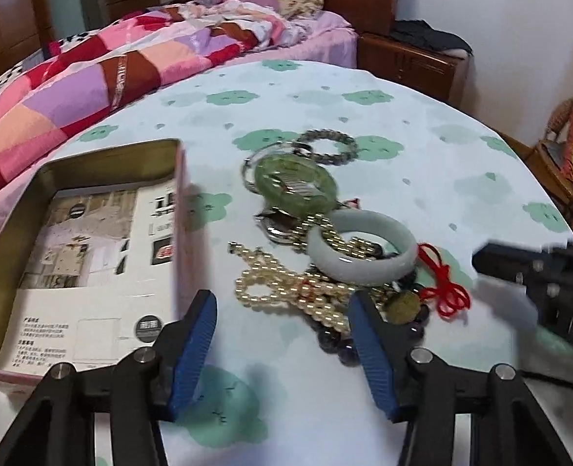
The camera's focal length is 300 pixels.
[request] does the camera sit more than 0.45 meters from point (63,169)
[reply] No.
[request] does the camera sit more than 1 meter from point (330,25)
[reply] Yes.
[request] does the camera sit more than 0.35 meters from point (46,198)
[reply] No.
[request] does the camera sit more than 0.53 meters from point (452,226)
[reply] No.
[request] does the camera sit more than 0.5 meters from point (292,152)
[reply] No.
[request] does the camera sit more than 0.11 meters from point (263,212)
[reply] Yes.
